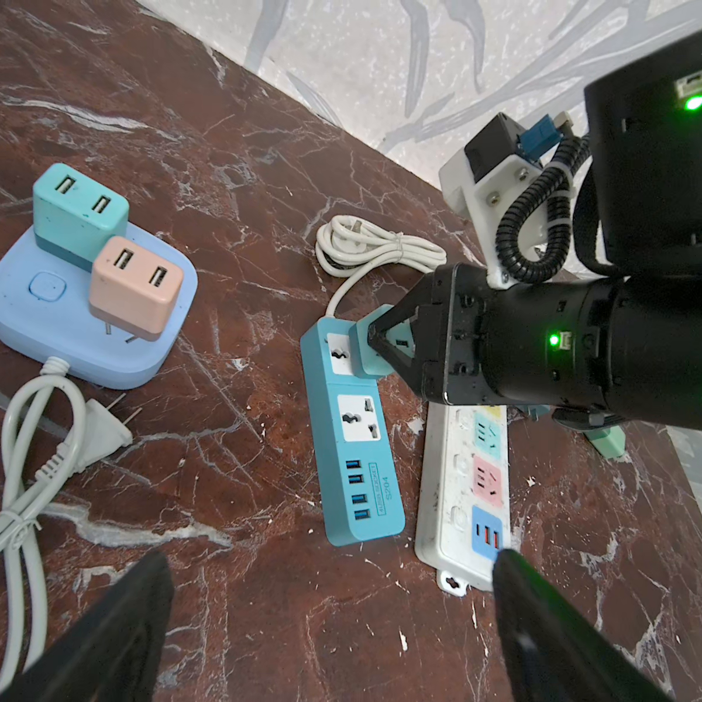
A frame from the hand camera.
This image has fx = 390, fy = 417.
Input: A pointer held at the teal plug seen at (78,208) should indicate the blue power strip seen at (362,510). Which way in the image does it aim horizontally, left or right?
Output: right
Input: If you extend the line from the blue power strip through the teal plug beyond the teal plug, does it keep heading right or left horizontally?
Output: left
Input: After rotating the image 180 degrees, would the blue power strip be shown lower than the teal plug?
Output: no
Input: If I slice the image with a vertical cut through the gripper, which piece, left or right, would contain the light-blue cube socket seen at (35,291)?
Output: left
